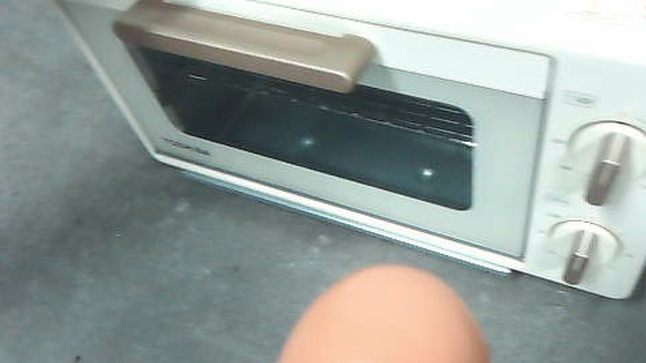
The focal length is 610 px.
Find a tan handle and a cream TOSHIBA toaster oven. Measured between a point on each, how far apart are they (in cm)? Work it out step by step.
Tan handle: pixel (285, 53), depth ≈ 27.6 cm
Cream TOSHIBA toaster oven: pixel (491, 103), depth ≈ 28.1 cm
Gap across the image ≈ 9.7 cm
Depth gap = 28.1 − 27.6 = 0.5 cm
Distance = √(gap across the image² + depth gap²) = √(9.7² + 0.5²) = 9.7 cm
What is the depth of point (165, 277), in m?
0.455
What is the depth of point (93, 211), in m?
0.498
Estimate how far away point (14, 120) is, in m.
0.568
